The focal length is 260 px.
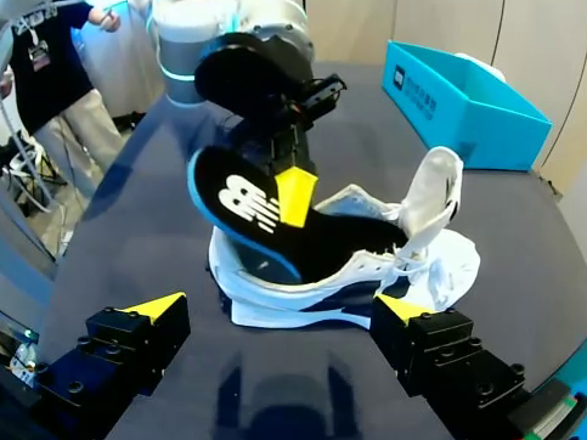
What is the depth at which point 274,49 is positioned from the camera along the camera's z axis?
18.4 cm

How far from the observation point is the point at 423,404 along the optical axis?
186mm

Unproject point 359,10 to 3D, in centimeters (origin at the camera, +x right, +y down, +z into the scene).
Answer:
(44.4, -132.8, 119.1)

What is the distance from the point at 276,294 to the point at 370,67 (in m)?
0.847

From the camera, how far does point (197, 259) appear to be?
296 millimetres

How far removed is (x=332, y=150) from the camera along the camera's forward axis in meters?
0.430

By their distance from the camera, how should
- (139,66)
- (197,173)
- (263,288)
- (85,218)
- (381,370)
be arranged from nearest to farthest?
1. (197,173)
2. (263,288)
3. (381,370)
4. (85,218)
5. (139,66)

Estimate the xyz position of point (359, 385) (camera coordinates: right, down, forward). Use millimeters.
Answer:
(66, 163, 207)

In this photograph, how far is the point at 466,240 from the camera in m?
0.245

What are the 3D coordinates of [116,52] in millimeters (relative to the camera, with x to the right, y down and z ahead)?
(-1476, -1383, 1408)

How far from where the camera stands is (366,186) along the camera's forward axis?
1.229ft

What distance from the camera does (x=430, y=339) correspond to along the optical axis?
0.068 m

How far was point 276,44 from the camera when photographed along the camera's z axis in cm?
19.4

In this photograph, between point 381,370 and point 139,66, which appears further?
point 139,66

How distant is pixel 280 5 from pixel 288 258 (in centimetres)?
28.3

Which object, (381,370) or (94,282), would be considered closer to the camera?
(381,370)

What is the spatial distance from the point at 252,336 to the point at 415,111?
51.6cm

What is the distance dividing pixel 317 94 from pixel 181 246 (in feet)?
0.804

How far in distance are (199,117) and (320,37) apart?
131.6 cm

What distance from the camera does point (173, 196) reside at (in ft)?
1.194

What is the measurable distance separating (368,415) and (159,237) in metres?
0.330

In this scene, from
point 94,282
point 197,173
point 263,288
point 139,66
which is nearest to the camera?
point 197,173

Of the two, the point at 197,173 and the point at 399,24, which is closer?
the point at 197,173
